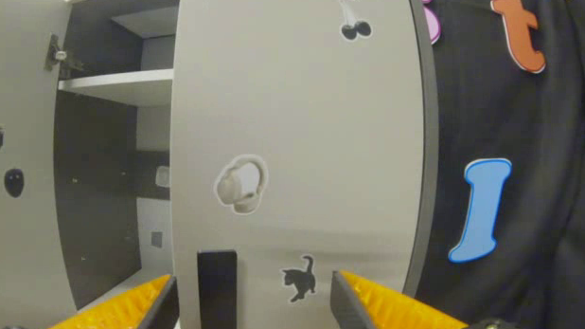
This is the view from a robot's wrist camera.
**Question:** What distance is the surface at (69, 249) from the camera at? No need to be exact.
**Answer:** 15 inches

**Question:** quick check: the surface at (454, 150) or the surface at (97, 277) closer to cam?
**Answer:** The surface at (97, 277)

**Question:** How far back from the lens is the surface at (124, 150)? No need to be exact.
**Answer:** 22 inches

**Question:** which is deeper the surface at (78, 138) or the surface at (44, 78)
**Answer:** The surface at (78, 138)

